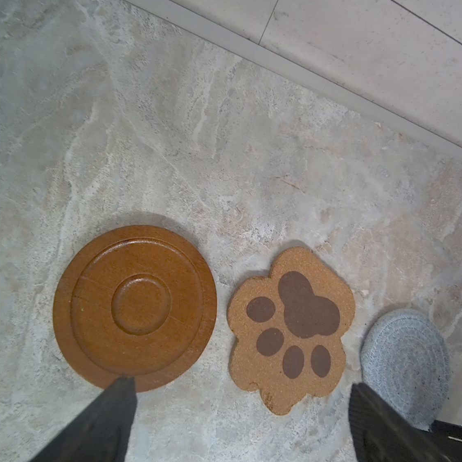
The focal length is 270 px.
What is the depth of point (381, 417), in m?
0.074
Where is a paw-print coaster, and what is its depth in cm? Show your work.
Pixel: (293, 308)
Opposite edges: (241, 388), (340, 278)
Size in the image = √((340 − 241)² + (388 − 278)²) = 148 px
Actual size ≈ 12.3 cm
Distance from the camera = focal length × actual size / size in the image = 270 × 12.3 / 148 = 22.4 cm
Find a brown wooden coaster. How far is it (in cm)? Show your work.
Pixel: (134, 296)
Opposite edges: (54, 299), (215, 316)
Size in the image = √((215 − 54)² + (316 − 299)²) = 162 px
Actual size ≈ 11.0 cm
Distance from the camera = focal length × actual size / size in the image = 270 × 11.0 / 162 = 18.3 cm
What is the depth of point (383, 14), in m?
0.236
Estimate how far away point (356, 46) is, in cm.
26.8
